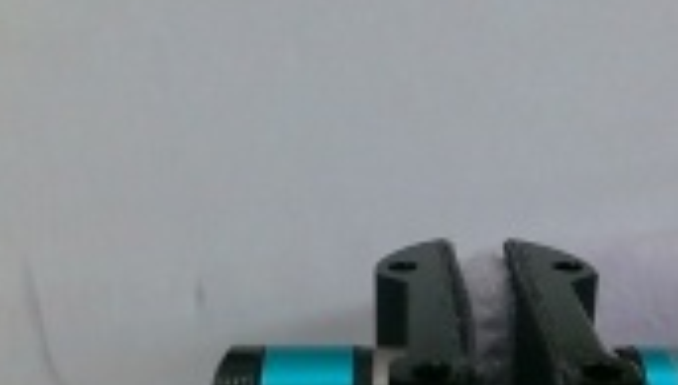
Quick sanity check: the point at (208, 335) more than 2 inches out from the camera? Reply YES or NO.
YES.
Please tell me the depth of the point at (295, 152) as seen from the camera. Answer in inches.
About 5.8 inches.
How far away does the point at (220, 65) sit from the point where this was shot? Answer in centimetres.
About 15.8 centimetres.
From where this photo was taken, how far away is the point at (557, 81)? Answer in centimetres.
About 17.0 centimetres.
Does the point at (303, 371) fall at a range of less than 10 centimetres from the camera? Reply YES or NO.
YES.
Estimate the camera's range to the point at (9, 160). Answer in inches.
About 5.4 inches.
